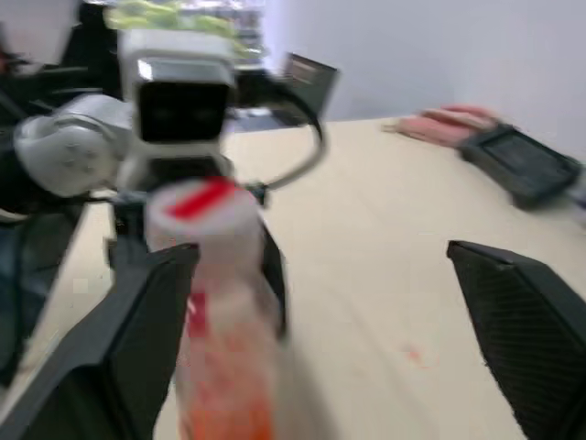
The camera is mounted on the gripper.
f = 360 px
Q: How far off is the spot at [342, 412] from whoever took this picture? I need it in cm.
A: 24.9
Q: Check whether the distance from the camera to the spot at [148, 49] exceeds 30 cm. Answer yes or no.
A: No
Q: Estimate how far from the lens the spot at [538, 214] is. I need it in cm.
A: 47.9
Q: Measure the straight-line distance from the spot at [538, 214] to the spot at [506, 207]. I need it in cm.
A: 3.9
